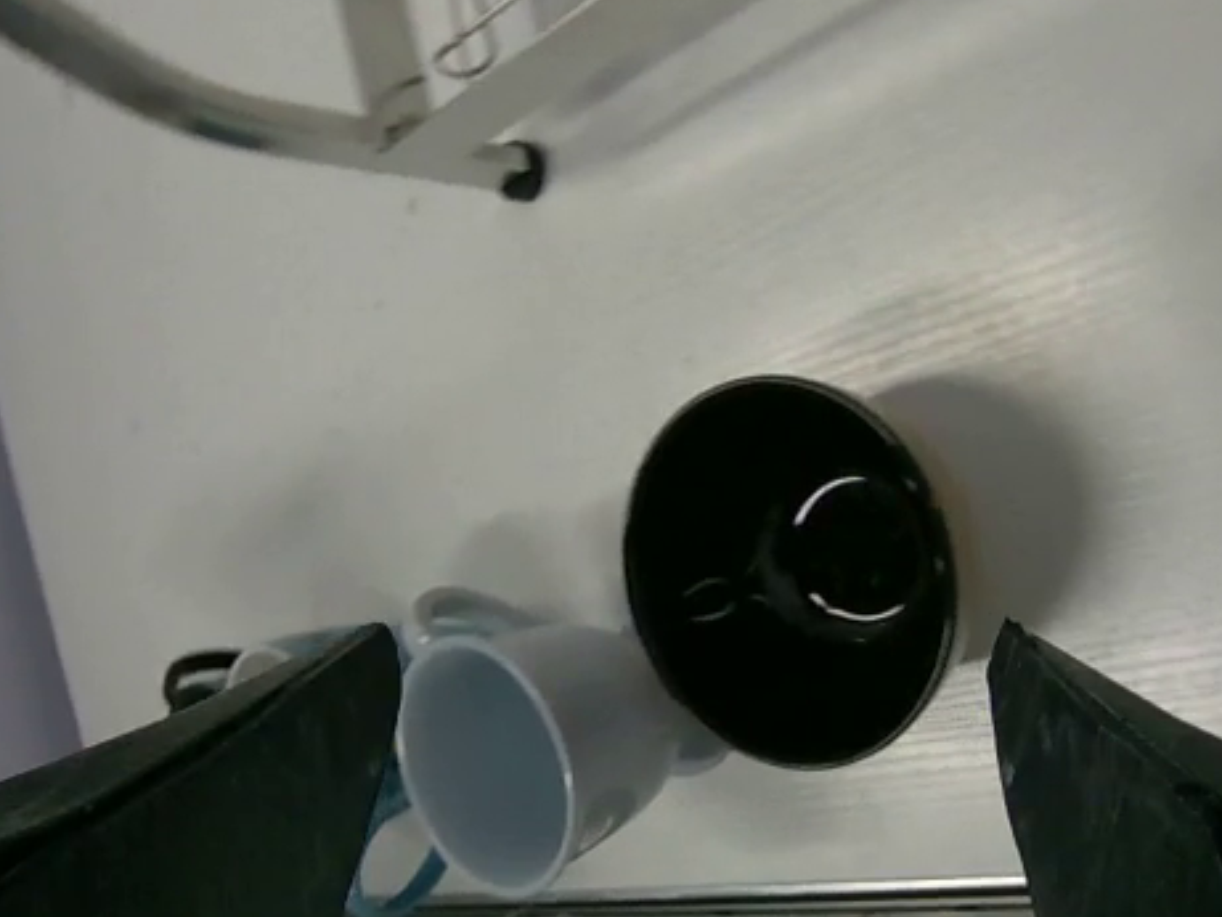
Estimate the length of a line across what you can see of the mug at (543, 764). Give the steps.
True size ≈ 8.6 cm
Edges: (527, 897), (561, 624)
Apparent size = √((561 - 527)² + (897 - 624)²) = 275 px
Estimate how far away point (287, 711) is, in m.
0.114
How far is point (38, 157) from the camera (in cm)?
68.6
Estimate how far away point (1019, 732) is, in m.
0.134
